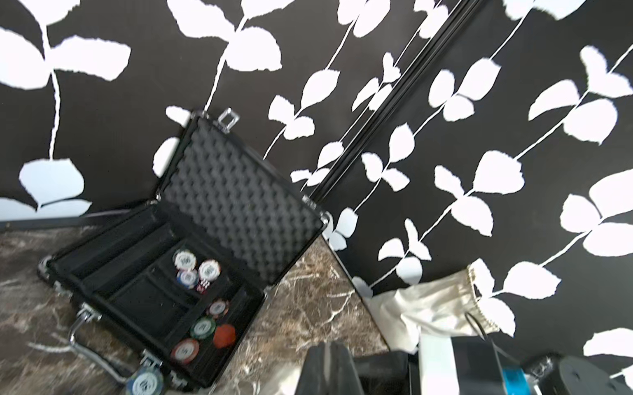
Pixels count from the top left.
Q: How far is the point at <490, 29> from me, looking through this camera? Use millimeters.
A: 645mm, roughly.
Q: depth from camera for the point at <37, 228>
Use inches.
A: I'd estimate 18.7in.
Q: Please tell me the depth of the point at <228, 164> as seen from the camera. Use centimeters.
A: That's 51.9cm.
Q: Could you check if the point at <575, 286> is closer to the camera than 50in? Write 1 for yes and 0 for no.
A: 1
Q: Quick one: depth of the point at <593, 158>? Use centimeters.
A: The point at <593, 158> sits about 53.1cm away.
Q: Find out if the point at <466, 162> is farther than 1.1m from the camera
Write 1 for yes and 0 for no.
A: 0
